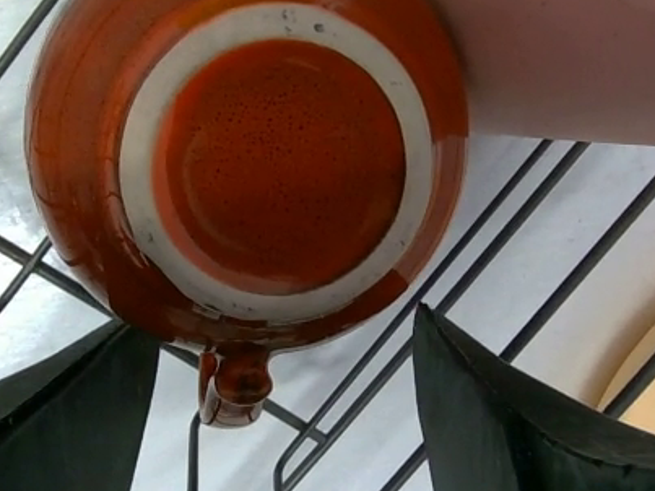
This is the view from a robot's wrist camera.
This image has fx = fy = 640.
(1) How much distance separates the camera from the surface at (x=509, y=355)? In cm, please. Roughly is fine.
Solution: about 23 cm
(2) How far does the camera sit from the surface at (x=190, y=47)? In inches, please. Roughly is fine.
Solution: about 4 in
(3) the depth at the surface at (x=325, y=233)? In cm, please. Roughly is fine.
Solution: about 10 cm
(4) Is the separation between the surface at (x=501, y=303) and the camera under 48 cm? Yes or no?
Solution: yes
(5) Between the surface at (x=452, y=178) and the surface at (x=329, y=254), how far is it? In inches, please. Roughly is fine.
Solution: about 1 in
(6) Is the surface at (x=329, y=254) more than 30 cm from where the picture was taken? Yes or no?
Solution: no
